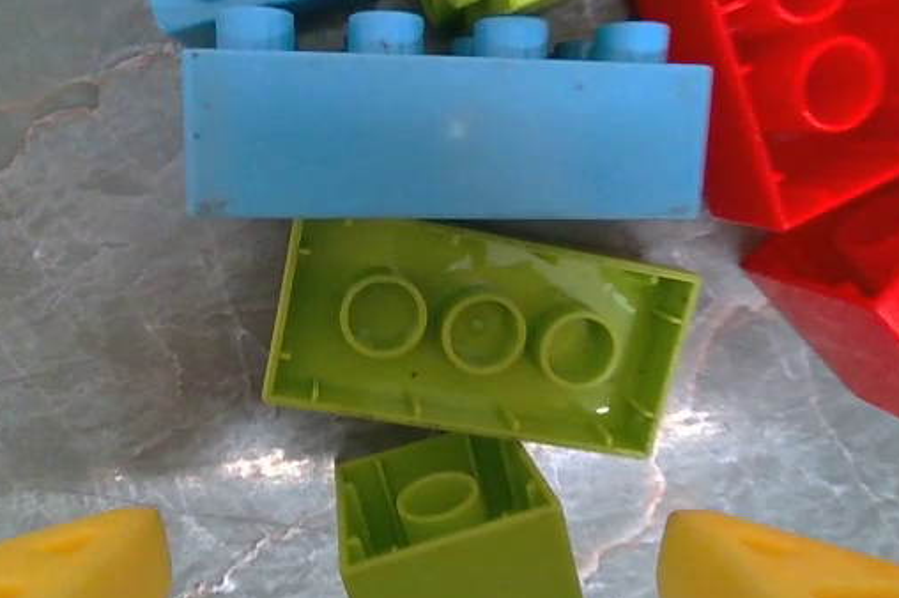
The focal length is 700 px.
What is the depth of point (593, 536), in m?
0.13
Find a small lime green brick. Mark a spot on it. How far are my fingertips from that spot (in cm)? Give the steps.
Where the fingertips would meet: at (412, 542), depth ~ 9.4 cm
Small lime green brick: at (455, 558), depth ~ 9.3 cm
Forward = object depth - fingertip depth = 9.3 - 9.4 = -0.1 cm
Right of the fingertips ~ 0.6 cm
Down from the fingertips ~ 0.2 cm
Total distance = sqrt(forward**2 + right**2 + down**2) = sqrt((-0.1)**2 + 0.6**2 + 0.2**2) = 0.6 cm
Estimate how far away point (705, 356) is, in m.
0.13
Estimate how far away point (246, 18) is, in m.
0.08
